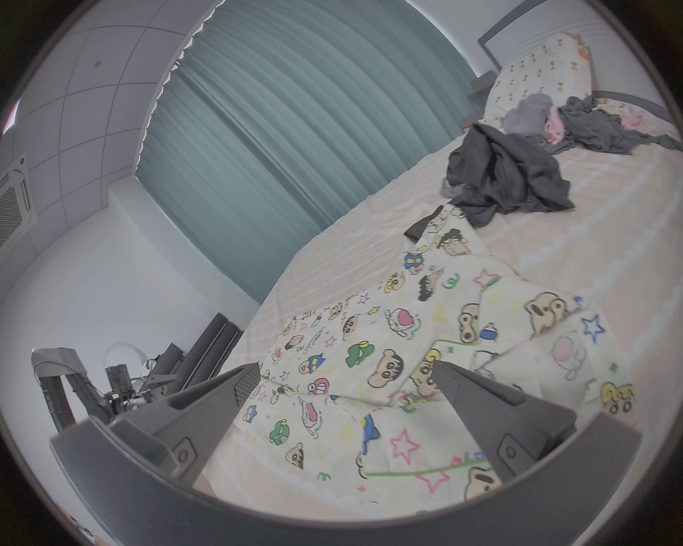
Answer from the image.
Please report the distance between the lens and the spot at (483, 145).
About 20.4 centimetres
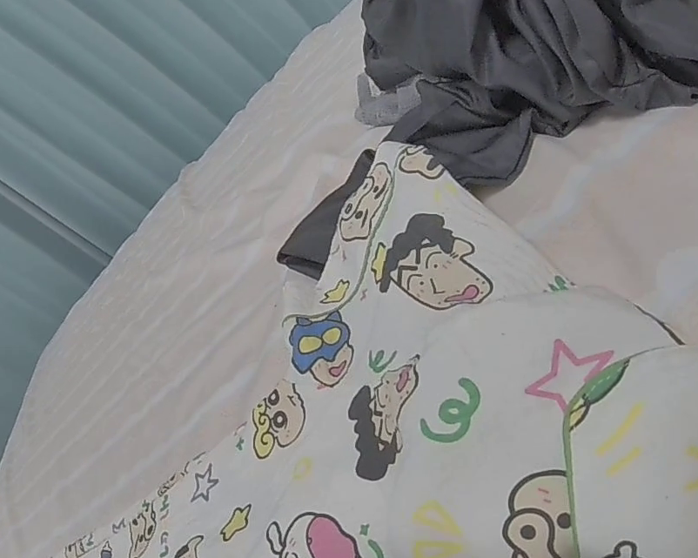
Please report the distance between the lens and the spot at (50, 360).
About 99.5 centimetres
